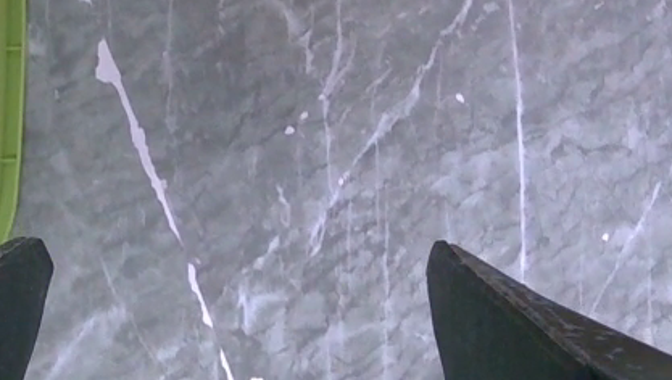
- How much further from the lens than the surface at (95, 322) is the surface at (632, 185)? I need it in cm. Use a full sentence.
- In this image, the surface at (632, 185) is behind the surface at (95, 322) by roughly 9.1 cm.
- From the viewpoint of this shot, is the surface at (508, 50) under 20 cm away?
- No.
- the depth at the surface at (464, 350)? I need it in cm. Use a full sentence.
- From the lens, the surface at (464, 350) is about 12.5 cm away.
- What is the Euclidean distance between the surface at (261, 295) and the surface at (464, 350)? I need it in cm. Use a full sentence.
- The surface at (464, 350) lies at a distance from the surface at (261, 295) of about 21.3 cm.
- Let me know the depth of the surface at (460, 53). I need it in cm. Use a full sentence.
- The range from the camera to the surface at (460, 53) is 37.3 cm.
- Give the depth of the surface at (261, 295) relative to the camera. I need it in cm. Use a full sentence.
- The surface at (261, 295) has a depth from the camera of 32.9 cm.
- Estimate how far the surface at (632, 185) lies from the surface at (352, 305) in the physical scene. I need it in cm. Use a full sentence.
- From the surface at (352, 305) to the surface at (632, 185) it is 17.2 cm.
